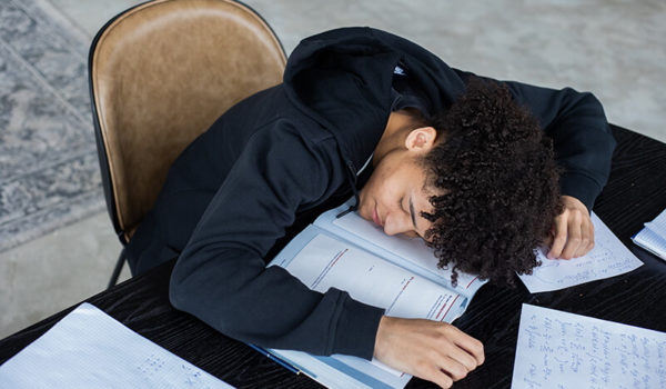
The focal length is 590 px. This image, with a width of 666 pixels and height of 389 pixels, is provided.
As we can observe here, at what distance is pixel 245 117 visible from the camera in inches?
43.1

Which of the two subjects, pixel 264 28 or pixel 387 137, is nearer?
pixel 387 137

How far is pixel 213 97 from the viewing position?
1327 millimetres

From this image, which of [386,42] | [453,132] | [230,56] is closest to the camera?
[453,132]

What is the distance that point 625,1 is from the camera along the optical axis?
4.12 metres

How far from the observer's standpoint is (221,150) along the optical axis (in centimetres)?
114

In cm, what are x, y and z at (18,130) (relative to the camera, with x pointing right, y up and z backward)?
(-125, 25, -233)

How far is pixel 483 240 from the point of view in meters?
0.87

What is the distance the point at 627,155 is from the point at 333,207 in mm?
678

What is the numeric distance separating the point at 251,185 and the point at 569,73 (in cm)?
278

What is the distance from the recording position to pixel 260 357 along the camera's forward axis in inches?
30.6

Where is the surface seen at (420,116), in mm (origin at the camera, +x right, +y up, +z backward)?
(163, 146, -1098)

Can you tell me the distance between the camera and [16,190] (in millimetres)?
2070

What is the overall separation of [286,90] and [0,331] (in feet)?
4.06

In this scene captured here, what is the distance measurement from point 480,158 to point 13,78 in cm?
249

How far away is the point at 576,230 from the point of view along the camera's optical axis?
40.5 inches

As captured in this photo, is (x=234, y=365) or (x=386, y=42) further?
(x=386, y=42)

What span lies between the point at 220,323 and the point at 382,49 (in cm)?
55

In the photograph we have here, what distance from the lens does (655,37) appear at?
3654 mm

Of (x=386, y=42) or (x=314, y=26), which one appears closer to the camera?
(x=386, y=42)

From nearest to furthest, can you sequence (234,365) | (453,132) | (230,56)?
1. (234,365)
2. (453,132)
3. (230,56)

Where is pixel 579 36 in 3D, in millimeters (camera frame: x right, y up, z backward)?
(1513, 969, -3600)

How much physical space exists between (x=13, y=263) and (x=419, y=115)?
1.42m
